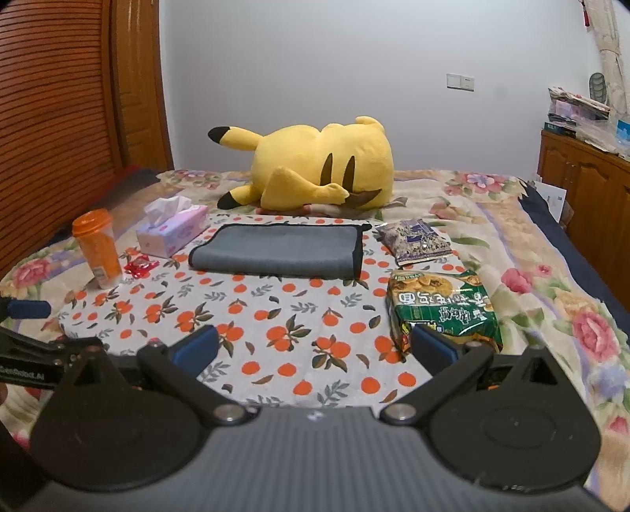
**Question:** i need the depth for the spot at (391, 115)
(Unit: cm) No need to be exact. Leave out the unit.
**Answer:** 153

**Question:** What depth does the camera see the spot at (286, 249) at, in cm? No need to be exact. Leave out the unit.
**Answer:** 52

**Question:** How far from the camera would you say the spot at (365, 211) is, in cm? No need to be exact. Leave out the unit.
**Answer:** 75

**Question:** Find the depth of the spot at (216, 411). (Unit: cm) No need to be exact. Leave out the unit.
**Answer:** 6

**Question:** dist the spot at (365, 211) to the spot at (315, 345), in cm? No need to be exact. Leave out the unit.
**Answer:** 49

